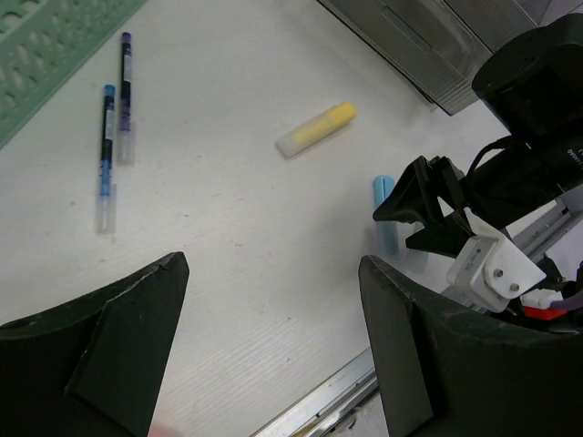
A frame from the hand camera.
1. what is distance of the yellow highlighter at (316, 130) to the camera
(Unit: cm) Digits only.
41.3
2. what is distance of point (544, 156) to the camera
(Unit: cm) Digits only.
25.8
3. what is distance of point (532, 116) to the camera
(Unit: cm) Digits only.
24.4
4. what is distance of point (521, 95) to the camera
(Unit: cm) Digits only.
23.7
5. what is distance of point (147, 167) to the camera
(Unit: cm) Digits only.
33.3
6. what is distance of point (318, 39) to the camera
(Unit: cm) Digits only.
47.3
